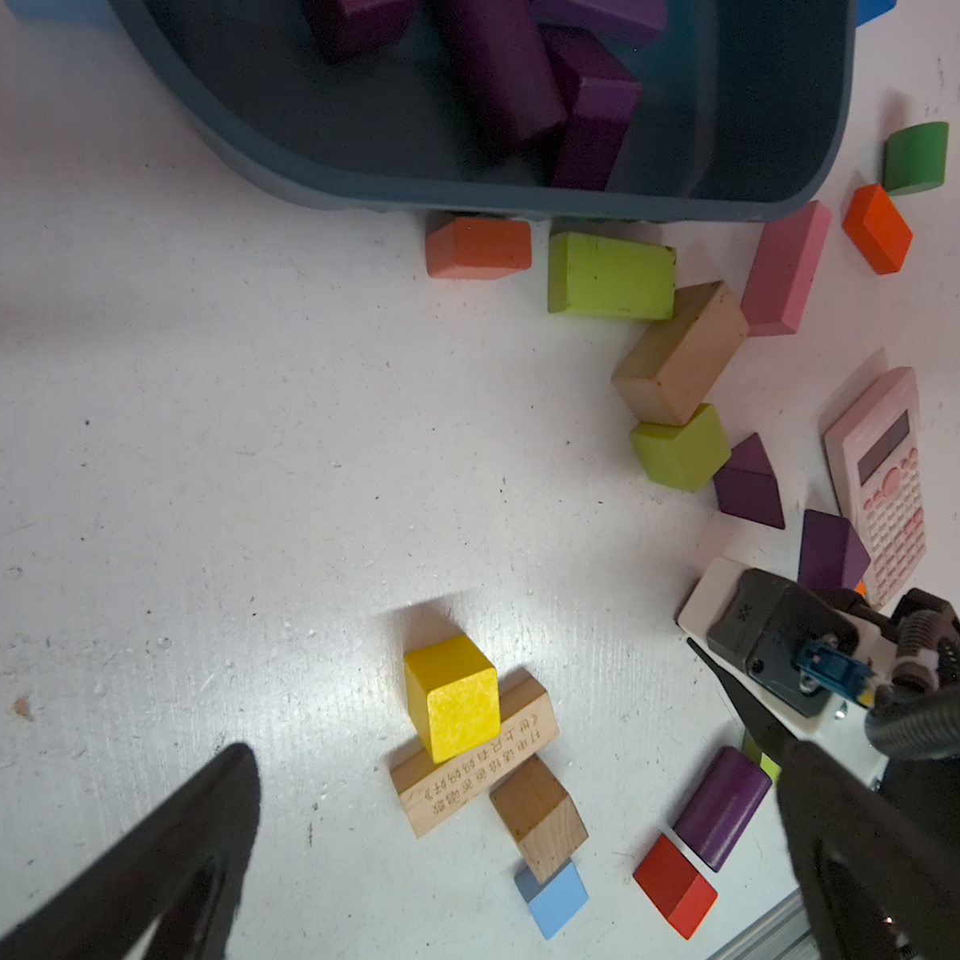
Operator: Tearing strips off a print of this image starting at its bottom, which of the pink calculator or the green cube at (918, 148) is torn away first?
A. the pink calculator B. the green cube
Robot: A
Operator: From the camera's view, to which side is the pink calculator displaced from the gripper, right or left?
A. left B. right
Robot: B
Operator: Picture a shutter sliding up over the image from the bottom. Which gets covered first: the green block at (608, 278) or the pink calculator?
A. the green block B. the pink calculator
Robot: B
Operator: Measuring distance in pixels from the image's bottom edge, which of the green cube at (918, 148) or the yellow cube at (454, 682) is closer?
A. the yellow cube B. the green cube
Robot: A
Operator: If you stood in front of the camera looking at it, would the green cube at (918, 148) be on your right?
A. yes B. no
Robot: B
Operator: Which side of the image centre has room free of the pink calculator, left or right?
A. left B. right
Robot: A
